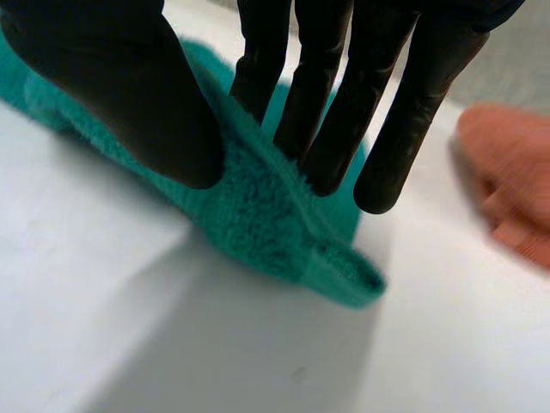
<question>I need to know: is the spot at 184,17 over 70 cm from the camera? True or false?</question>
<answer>False.</answer>
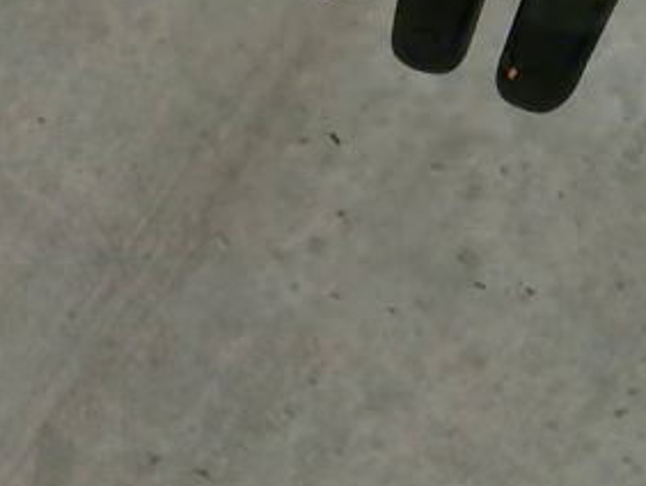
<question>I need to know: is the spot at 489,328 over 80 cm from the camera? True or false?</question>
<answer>False.</answer>
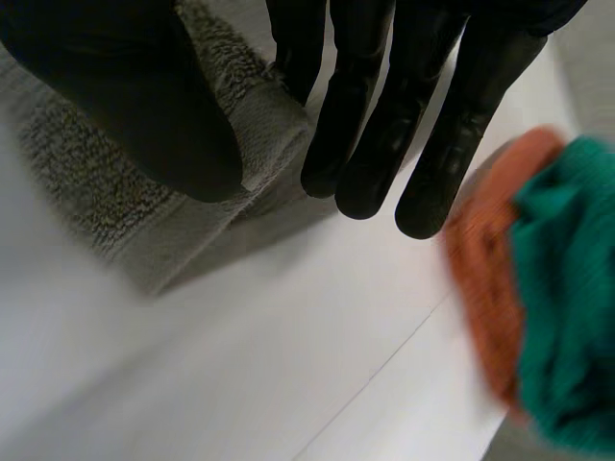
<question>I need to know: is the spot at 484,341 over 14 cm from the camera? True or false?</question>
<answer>True.</answer>
